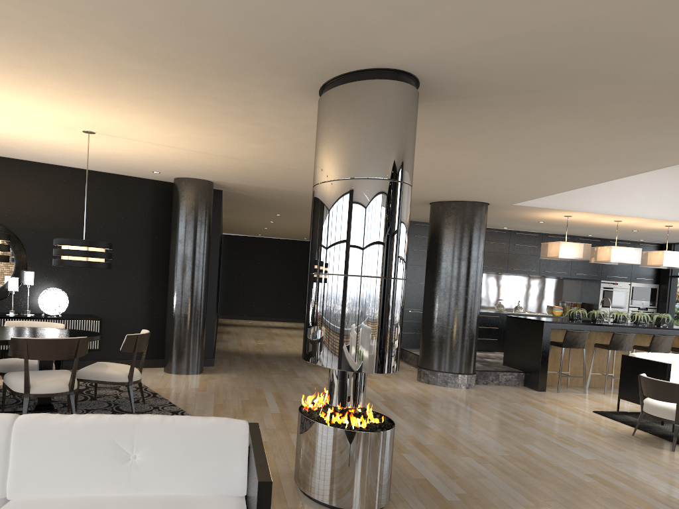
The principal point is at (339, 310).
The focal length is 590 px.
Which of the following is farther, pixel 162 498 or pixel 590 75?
pixel 590 75

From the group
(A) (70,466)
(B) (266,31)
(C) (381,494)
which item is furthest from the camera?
(C) (381,494)

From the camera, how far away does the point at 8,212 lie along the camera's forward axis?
293 inches

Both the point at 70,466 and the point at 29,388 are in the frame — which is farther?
the point at 29,388

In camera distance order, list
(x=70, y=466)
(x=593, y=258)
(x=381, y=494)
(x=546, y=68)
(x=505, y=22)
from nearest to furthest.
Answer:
1. (x=70, y=466)
2. (x=505, y=22)
3. (x=546, y=68)
4. (x=381, y=494)
5. (x=593, y=258)

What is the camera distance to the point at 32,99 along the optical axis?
4698 mm

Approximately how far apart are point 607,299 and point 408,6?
438 inches

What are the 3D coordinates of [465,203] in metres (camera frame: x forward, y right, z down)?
(8.50, 1.82, -1.55)

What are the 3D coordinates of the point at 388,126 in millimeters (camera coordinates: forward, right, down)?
(3518, 293, -1104)

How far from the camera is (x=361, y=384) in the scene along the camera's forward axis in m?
3.92

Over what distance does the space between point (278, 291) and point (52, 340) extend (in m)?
14.3

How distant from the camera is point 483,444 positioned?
218 inches

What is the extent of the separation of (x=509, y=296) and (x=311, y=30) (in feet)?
34.4

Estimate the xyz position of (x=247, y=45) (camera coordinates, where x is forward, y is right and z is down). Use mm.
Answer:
(3296, -517, -1494)

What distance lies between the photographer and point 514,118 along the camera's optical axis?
4.33 metres

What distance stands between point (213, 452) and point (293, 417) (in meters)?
3.64

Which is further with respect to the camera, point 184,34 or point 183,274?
point 183,274

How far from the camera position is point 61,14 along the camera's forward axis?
3.05m

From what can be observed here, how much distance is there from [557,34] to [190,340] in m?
6.43

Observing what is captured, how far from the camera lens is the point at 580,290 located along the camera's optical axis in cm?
1304

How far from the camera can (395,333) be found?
366 centimetres

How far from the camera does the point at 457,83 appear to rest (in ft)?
12.1

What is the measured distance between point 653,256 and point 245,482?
30.1 ft
